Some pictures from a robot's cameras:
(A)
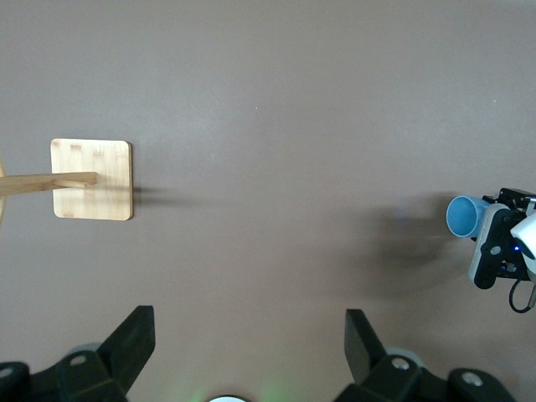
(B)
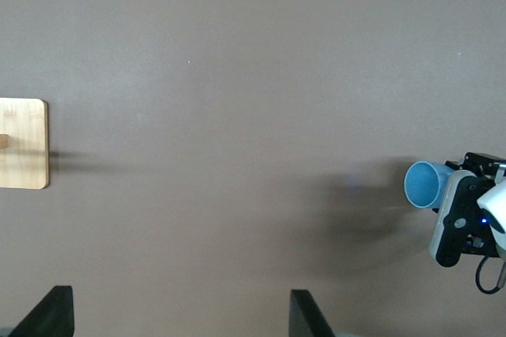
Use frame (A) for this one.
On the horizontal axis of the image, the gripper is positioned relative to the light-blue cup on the left.
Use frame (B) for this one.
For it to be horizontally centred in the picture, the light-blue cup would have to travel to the left.
